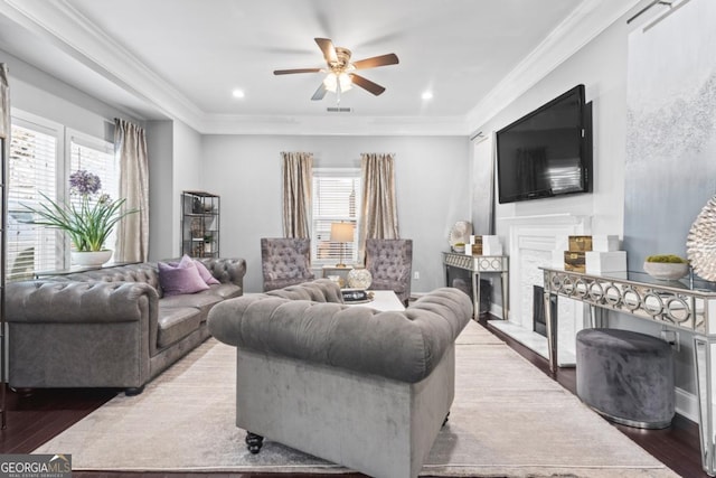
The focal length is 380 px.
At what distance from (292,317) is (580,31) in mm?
3337

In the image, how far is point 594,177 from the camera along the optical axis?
3.11m

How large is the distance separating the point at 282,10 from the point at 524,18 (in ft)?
6.41

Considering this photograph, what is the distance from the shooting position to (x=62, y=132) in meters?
3.73

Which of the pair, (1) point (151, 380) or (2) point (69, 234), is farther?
(2) point (69, 234)

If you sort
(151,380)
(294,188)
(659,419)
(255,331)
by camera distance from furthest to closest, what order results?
(294,188) → (151,380) → (659,419) → (255,331)

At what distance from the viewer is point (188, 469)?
5.71 feet

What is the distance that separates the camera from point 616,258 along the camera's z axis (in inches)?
102

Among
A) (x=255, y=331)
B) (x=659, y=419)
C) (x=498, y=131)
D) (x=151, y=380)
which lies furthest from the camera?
(x=498, y=131)

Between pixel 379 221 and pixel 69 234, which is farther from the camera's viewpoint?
pixel 379 221

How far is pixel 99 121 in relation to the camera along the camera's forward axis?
4.28 meters

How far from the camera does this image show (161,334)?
275cm

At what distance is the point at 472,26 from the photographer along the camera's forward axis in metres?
3.26

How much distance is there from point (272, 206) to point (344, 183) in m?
1.18

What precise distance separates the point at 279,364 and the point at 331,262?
4.40 meters

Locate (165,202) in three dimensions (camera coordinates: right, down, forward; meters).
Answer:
(-2.53, -0.48, 5.04)

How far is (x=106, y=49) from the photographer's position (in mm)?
3533

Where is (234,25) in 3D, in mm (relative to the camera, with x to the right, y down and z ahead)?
(-1040, -1798, 3234)

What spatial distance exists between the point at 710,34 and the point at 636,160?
78cm

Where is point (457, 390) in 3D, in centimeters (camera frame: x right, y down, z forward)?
(68, 104, 264)

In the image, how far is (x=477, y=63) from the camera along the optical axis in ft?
13.1

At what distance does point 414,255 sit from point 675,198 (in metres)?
3.93

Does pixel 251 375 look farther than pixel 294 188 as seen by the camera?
No
